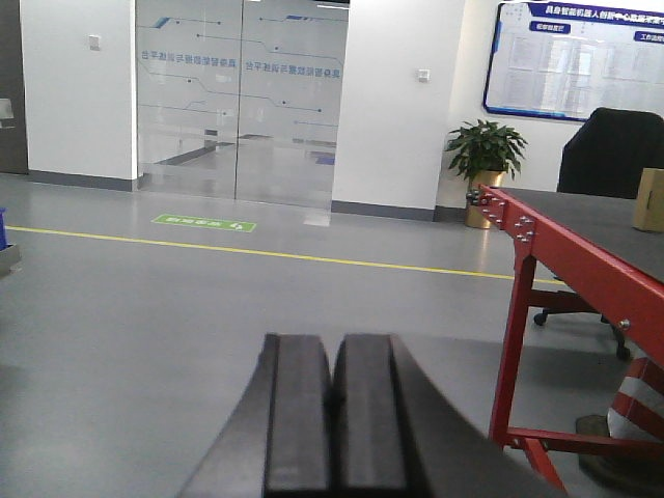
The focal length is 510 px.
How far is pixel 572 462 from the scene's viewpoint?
5.039ft

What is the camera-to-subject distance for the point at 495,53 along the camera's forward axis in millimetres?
4486

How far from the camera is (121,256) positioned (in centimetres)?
292.3

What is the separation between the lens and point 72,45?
14.237 feet

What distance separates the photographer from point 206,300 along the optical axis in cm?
244.2

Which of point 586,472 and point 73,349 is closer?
point 586,472

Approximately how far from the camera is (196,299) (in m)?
2.444

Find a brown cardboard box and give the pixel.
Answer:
[651,200]

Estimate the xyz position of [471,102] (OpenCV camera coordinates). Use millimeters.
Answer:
(1232, -1181, 4593)

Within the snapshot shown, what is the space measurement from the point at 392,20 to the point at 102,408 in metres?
3.693

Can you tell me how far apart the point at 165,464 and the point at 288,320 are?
993mm

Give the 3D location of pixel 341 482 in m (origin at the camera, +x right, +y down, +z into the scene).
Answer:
(0.001, 0.037, 0.078)

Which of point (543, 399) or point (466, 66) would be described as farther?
point (466, 66)

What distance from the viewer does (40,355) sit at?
1842 mm

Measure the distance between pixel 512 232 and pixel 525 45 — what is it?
3618mm

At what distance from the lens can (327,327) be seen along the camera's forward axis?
2.278 metres

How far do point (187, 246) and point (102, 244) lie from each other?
0.493m

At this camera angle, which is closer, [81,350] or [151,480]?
[151,480]
